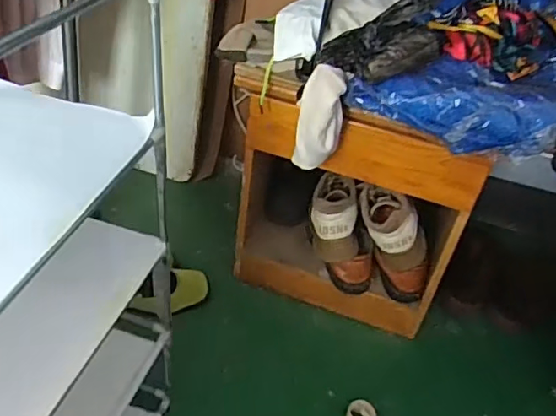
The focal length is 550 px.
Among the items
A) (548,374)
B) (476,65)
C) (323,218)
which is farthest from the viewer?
(548,374)

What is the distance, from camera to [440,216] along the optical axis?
3.395 feet

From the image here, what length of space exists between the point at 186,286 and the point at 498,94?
0.693m

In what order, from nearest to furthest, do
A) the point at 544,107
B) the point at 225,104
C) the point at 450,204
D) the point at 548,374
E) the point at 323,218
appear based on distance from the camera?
the point at 544,107, the point at 450,204, the point at 323,218, the point at 548,374, the point at 225,104

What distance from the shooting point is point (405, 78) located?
72.0cm

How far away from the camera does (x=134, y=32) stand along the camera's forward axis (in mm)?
1307

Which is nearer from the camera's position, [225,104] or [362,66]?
[362,66]

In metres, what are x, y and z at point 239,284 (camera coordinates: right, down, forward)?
(-0.083, 0.162, 1.166)

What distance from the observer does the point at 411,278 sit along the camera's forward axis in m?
1.079

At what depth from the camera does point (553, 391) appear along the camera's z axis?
113.1 cm

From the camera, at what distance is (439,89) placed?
0.682 m

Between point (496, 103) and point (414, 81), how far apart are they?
10.5cm

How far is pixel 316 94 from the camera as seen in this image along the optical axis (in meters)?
0.754

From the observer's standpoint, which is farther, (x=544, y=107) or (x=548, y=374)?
(x=548, y=374)

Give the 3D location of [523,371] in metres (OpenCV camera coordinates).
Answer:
(0.535, 0.356, 1.225)

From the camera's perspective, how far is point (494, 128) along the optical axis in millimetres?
689

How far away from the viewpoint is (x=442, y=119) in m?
0.690

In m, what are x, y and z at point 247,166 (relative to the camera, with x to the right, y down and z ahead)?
(-0.056, -0.077, 1.001)

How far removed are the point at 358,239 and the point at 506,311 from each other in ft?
1.396

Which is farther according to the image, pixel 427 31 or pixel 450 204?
pixel 450 204

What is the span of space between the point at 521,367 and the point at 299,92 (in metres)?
0.842

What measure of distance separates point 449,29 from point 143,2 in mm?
792

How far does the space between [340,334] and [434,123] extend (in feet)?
1.999
